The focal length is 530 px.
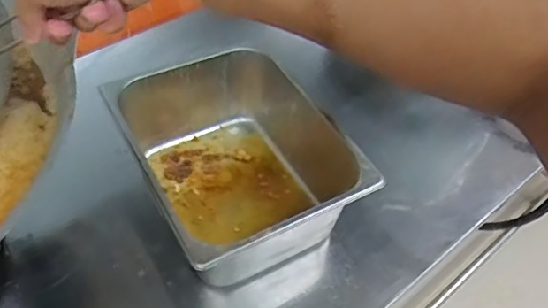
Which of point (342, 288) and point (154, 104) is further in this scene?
point (154, 104)

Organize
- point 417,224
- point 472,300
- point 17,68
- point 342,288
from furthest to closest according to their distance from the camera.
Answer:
point 472,300
point 417,224
point 342,288
point 17,68

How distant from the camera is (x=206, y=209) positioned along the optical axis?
2.545 ft

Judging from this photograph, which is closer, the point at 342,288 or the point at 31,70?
the point at 31,70

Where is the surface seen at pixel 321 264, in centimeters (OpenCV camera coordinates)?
(6.6, 15.4, 73.7)

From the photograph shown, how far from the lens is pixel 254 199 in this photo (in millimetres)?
781

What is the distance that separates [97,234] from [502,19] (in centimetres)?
64.3

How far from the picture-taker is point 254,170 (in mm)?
826

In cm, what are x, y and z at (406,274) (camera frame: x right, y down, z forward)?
(18.4, 16.8, 73.4)

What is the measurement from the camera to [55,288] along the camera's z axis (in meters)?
0.726

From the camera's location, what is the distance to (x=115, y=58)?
97.0cm

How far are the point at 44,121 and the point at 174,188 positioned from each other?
28.8 centimetres

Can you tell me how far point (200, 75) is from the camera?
2.700 feet

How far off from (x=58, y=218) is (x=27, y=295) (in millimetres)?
109

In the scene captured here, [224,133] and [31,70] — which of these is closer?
[31,70]

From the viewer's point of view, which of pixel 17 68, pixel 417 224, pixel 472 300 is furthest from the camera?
pixel 472 300

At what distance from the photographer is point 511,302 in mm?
1555

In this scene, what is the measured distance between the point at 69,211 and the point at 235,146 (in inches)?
11.40

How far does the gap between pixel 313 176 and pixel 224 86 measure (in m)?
0.207

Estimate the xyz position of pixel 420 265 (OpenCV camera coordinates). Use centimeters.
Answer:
(20.5, 15.7, 73.7)

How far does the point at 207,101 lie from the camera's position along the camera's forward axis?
856mm

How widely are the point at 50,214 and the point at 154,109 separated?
21.8cm

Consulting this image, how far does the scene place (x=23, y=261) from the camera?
28.36 inches
